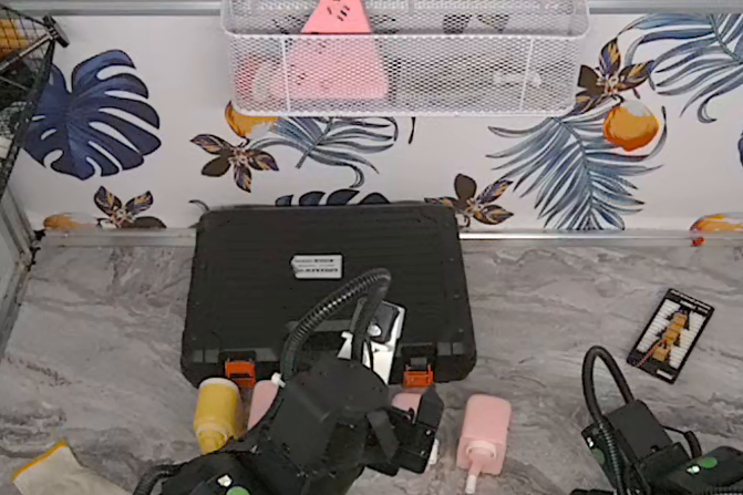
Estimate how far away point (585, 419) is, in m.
1.046
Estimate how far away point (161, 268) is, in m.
1.204
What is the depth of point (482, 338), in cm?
113.8
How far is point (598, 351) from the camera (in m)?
0.780
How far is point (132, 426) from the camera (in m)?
1.037
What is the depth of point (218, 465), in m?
0.563
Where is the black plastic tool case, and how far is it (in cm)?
(253, 269), 110.9 cm
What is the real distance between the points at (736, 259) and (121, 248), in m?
0.914
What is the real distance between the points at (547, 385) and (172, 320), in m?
0.518
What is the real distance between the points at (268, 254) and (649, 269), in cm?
55.3
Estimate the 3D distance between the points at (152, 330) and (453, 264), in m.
0.423
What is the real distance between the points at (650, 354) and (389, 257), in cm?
36.3
